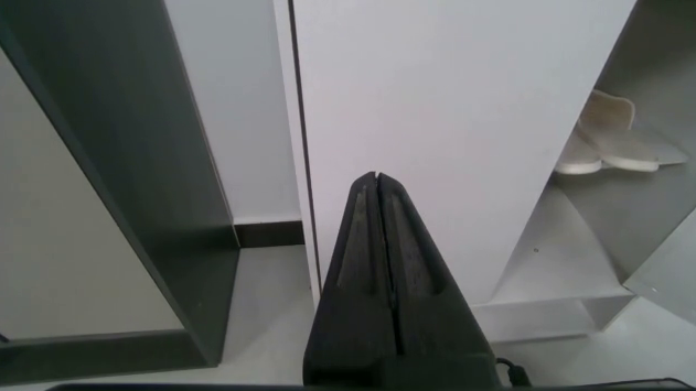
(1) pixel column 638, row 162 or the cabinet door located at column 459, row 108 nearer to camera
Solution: the cabinet door located at column 459, row 108
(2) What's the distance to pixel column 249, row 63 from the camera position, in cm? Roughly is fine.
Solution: 50 cm
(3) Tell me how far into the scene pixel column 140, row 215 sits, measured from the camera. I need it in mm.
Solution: 365 mm
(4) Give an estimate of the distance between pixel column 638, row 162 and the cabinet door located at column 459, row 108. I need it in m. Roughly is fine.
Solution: 0.25 m
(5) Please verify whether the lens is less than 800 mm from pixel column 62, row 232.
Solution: yep
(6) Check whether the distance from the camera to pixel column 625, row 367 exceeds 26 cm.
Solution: yep
